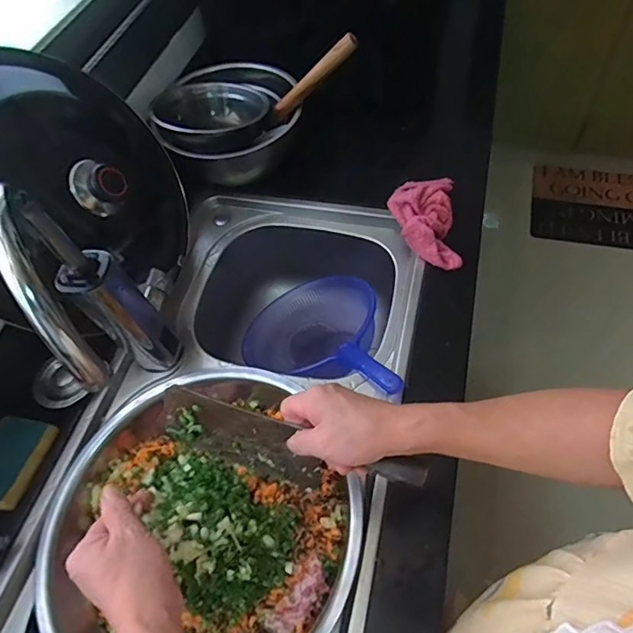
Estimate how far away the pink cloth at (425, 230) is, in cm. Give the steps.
Edge pixels: (443, 177), (443, 270)
Physical span ~ 14.6 cm
Span in pixels = 270 - 177 = 93 px
Focal length ~ 470 px
Depth = focal length * physical span / span in pixels = 470 * 14.6 / 93 = 73.8 cm
